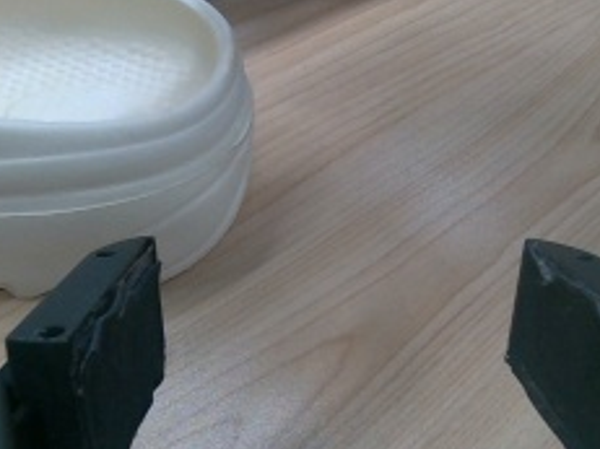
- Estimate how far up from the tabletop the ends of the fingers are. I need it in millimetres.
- 56 mm
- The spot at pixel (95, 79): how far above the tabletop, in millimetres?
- 24 mm
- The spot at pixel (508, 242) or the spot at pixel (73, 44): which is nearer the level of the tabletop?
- the spot at pixel (508, 242)
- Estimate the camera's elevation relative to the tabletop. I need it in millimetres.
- 141 mm
